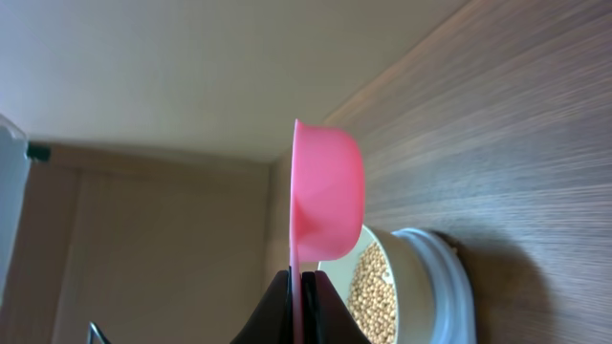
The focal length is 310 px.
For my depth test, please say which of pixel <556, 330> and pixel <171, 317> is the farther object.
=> Pixel <171, 317>.
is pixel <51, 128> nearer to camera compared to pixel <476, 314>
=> Nope.
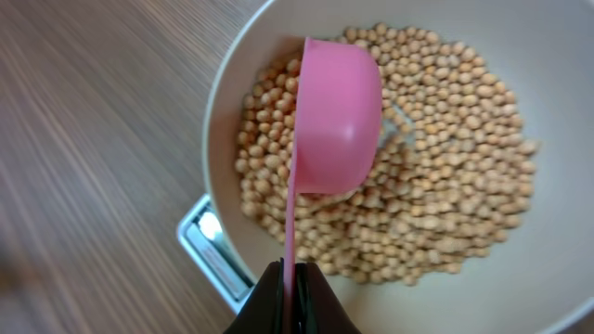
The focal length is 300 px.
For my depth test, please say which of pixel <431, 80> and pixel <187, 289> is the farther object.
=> Pixel <187, 289>.
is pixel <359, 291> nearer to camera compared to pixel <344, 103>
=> Nope.
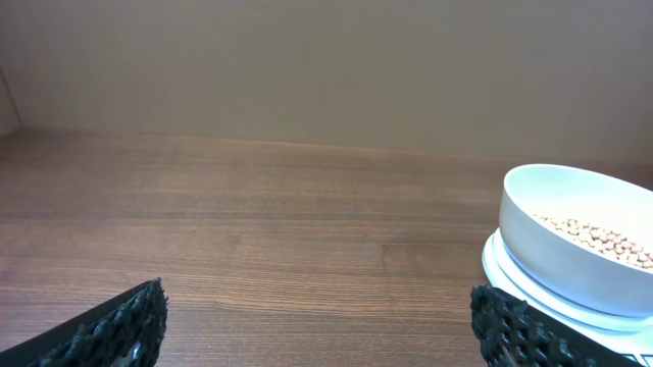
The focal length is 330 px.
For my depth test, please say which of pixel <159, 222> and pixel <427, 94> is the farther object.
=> Pixel <427, 94>.
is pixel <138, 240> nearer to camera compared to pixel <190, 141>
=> Yep.
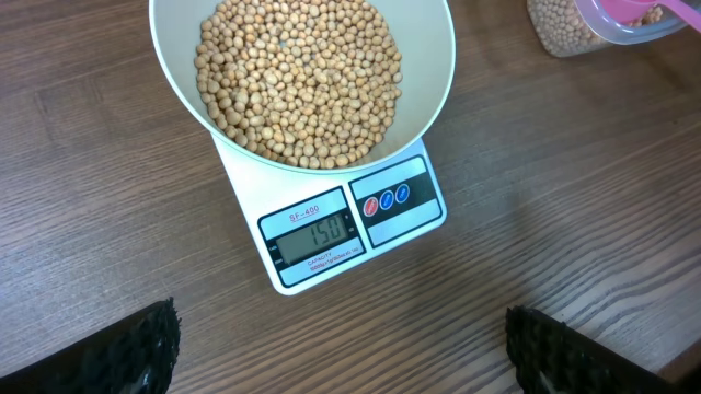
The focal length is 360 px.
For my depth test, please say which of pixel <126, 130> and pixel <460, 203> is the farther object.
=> Pixel <460, 203>.
